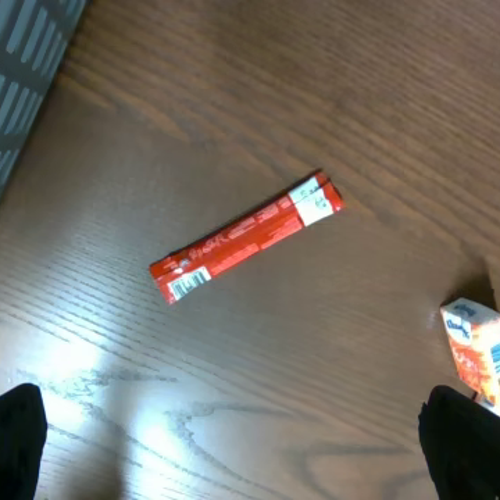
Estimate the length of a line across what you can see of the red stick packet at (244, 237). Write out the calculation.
Physical size ≈ 15.7 cm
Edges: (159, 285), (333, 188)
Size in the image = √((333 − 159)² + (285 − 188)²) = 199 px
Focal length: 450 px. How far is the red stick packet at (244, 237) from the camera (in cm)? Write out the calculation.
Distance = focal length × physical size ÷ size in the image = 450 × 15.7 ÷ 199 = 35.5 cm
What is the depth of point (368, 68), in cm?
34.7
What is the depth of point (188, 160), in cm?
34.5
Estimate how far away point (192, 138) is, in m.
0.342
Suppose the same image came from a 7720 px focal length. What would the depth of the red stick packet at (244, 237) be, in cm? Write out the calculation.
Distance = focal length × physical size ÷ size in the image = 7720 × 15.7 ÷ 199 = 609.1 cm
